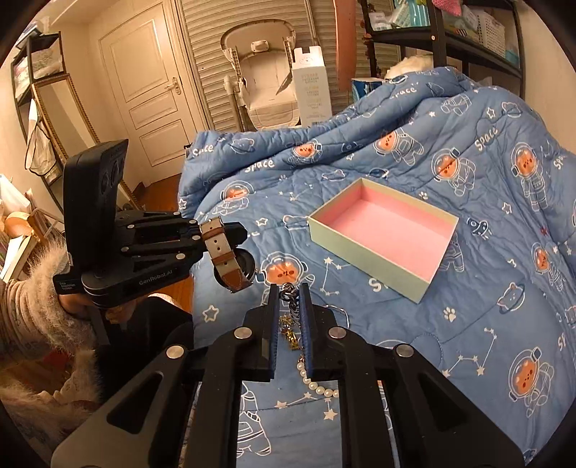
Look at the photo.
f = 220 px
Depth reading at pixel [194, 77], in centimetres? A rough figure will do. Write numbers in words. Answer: One hundred twenty centimetres
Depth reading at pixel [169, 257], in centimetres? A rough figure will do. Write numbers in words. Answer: Fourteen centimetres
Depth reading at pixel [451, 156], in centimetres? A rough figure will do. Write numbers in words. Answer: Thirty-four centimetres
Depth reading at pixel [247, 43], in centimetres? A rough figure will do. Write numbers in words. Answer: One hundred two centimetres
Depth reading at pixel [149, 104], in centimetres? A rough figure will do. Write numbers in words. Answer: One hundred sixty-five centimetres
